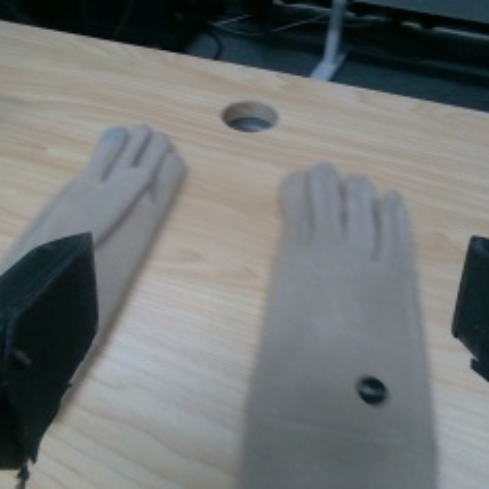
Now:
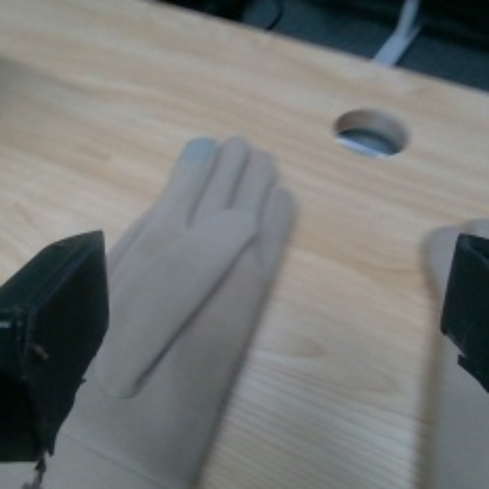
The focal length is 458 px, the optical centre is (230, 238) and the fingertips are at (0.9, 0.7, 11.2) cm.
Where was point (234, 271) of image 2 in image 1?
[134, 209]
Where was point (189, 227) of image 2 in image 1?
[102, 183]
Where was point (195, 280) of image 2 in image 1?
[104, 215]
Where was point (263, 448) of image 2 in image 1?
[154, 317]
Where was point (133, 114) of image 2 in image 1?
[63, 116]
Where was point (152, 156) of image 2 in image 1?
[79, 144]
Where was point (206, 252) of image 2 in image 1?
[113, 197]
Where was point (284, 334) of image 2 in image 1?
[173, 249]
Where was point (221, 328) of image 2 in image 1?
[124, 245]
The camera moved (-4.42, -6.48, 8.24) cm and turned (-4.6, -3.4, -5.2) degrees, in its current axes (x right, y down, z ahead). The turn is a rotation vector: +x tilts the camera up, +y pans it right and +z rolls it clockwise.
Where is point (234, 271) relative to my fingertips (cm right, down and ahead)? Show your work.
Same point in image 1: (134, 209)
Lens distortion: small
With the camera's turn undone = (134, 209) rotated by (4.6, 3.4, 5.2) degrees = (166, 165)
Disparity in y = 165 - 271 = -106 px
Pixels from centre = 165 - 238 = -73 px
Depth = (focal length · move down - pixels from centre · move ahead) / disparity = (458 · (-6.48) - (-73) · 8.24) / (-106) = (-2967.84 - (-601.52)) / (-106) = -2366.32 / (-106) = 22.3 cm
Right of the camera = (x - centre x) · depth / focal length = (234 - 230) · 22.3 / 458 = 0.2 cm
Down from the camera = (y - centre y) · depth / focal length = (271 - 238) · 22.3 / 458 = 1.6 cm
From the fingertips = (right, down, depth) - fingertips = (0.2, 1.6, 22.3) - (0.9, 0.7, 11.2) = (-0.7, 0.9, 11.1) cm
If I closed now, would that point be between the fingertips? no
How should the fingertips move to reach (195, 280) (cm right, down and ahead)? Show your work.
Same point in image 1: (104, 215)
Lens distortion: small
With the camera's turn undone = (104, 215) rotated by (4.6, 3.4, 5.2) degrees = (136, 168)
Disparity in y = 168 - 280 = -112 px
Pixels from centre = 168 - 238 = -70 px
Depth = (focal length · move down - pixels from centre · move ahead) / disparity = (458 · (-6.48) - (-70) · 8.24) / (-112) = (-2967.84 - (-576.8)) / (-112) = -2391.04 / (-112) = 21.3 cm
Right of the camera = (x - centre x) · depth / focal length = (195 - 230) · 21.3 / 458 = -1.6 cm
Down from the camera = (y - centre y) · depth / focal length = (280 - 238) · 21.3 / 458 = 2.0 cm
From the fingertips = (right, down, depth) - fingertips = (-1.6, 2.0, 21.3) - (0.9, 0.7, 11.2) = (-2.5, 1.3, 10.1) cm
If I closed now, would that point be between the fingertips? no
